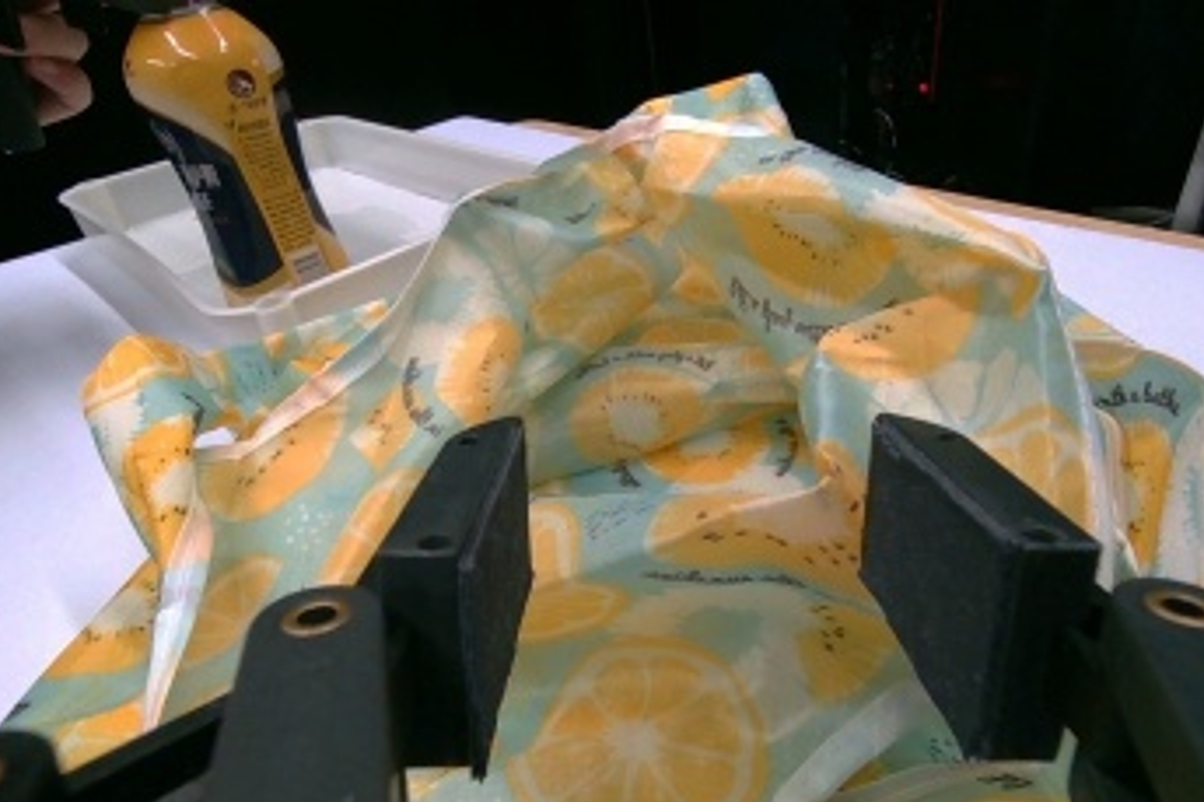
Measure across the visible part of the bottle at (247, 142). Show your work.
True size ≈ 5.3 cm
Edges: (175, 167), (295, 127)
Size in the image = √((295 - 175)² + (167 - 127)²) = 126 px
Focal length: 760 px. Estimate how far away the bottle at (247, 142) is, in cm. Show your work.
Depth = focal length × true size / size in the image = 760 × 5.3 / 126 = 32.0 cm
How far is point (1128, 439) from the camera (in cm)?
18.3
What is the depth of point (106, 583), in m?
0.254
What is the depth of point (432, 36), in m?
1.216
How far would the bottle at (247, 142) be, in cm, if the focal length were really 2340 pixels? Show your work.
Depth = focal length × true size / size in the image = 2340 × 5.3 / 126 = 98.4 cm
